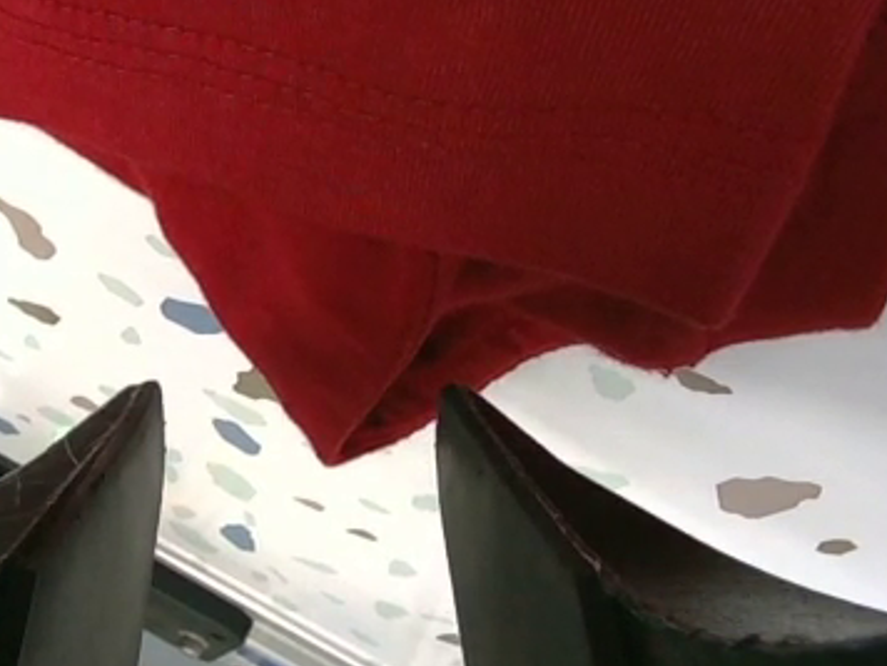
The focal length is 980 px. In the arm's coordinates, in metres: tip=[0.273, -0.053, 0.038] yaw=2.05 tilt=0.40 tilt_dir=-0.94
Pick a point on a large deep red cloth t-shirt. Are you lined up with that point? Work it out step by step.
Large deep red cloth t-shirt: pixel (748, 36)
Going straight down, the gripper lands at: (302, 396)
Offset right in the image: about 0.039 m
Offset up in the image: about 0.077 m
Image right, in the arm's axes = (cos(yaw), sin(yaw)) = (cos(2.05), sin(2.05)) = (-0.461, 0.887)
Image up, in the arm's axes = (-sin(yaw), cos(yaw)) = (-0.887, -0.461)
Move = offset right * image right + offset up * image up = 0.039 * (-0.461, 0.887) + 0.077 * (-0.887, -0.461) = (-0.086, -0.001) m
New position = tip + move = (0.273, -0.053) + (-0.086, -0.001) = (0.187, -0.054) m
Length of the move = sqrt((-0.086)^2 + (-0.001)^2) = 0.086 m
Lined up (within 0.02 m)? 0.086 >= 0.02, so no
